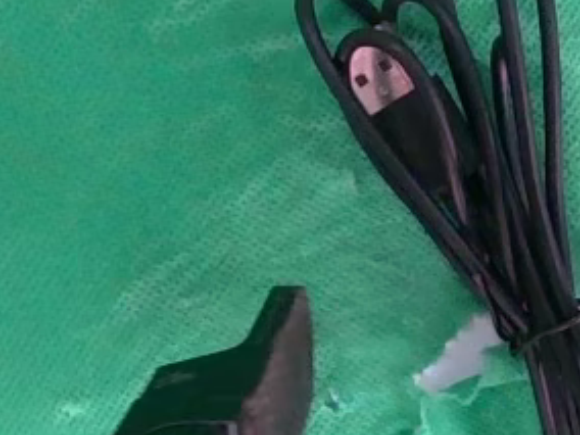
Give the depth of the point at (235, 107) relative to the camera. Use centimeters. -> about 16.1 cm
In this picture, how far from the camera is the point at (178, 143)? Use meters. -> about 0.163 m
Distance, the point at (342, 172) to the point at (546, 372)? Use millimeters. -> about 53 mm
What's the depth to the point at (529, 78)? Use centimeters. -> about 15.8 cm
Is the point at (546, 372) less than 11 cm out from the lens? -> no
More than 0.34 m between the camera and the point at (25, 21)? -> no
